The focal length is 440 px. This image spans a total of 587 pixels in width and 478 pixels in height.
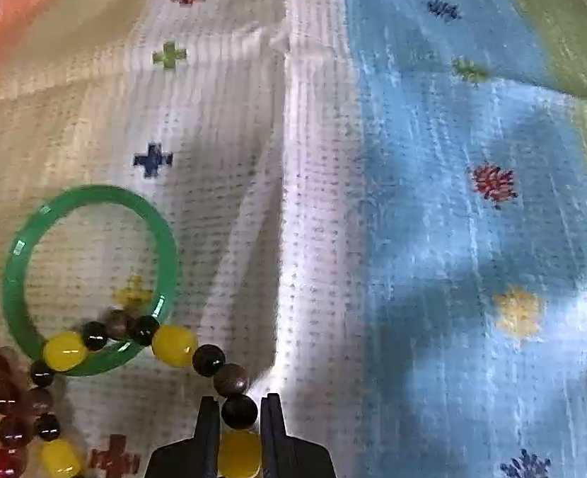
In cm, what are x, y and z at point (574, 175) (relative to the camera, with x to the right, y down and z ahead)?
(13.1, -3.5, 17.1)

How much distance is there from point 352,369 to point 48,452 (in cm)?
10.6

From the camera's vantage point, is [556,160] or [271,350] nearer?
[271,350]

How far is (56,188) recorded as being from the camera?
16.6cm

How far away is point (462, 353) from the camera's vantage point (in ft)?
0.444

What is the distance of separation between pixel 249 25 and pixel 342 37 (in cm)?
4.6

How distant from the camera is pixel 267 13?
20.4cm

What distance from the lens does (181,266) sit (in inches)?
5.87

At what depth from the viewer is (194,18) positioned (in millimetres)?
208

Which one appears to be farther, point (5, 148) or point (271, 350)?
point (5, 148)

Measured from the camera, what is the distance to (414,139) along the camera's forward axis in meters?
0.174

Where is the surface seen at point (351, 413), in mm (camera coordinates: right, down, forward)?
(19, 53, 126)

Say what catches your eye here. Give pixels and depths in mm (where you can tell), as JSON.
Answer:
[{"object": "striped patterned cloth", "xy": [460, 163], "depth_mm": 170}, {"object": "green bangle", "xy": [15, 285]}, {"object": "brown-and-yellow bead bracelet", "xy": [172, 344]}]

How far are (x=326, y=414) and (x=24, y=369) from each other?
4.35 inches

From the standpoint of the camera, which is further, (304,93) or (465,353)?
(304,93)

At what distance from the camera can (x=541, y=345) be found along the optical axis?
0.137 meters

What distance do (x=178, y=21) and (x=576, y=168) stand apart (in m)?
0.210

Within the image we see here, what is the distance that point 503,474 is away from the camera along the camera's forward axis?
4.55 inches
